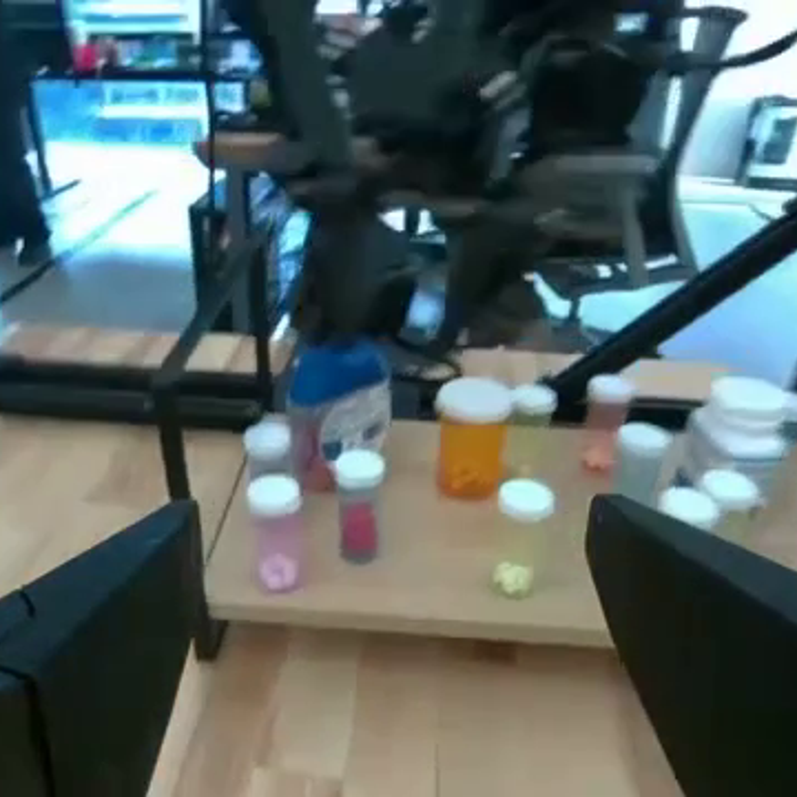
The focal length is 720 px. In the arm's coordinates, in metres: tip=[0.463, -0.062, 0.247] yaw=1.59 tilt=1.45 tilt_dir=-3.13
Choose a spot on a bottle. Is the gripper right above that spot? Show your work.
Bottle: pixel (337, 395)
Going straight down, the gripper lands: below the image
Gap right in the image ~ -0.002 m
Gap up in the image ~ 0.294 m
Image right, in the arm's axes = (cos(yaw), sin(yaw)) = (cos(1.59), sin(1.59)) = (-0.019, 1.000)
Image up, in the arm's axes = (-sin(yaw), cos(yaw)) = (-1.000, -0.019)
Move = gap right * image right + gap up * image up = -0.002 * (-0.019, 1.000) + 0.294 * (-1.000, -0.019) = (-0.294, -0.008) m
Target = tip + move = (0.463, -0.062) + (-0.294, -0.008) = (0.169, -0.070) m
Distance to move = sqrt((-0.294)**2 + (-0.008)**2) = 0.294 m
Lined up (within 0.02 m)? 0.294 >= 0.02, so no
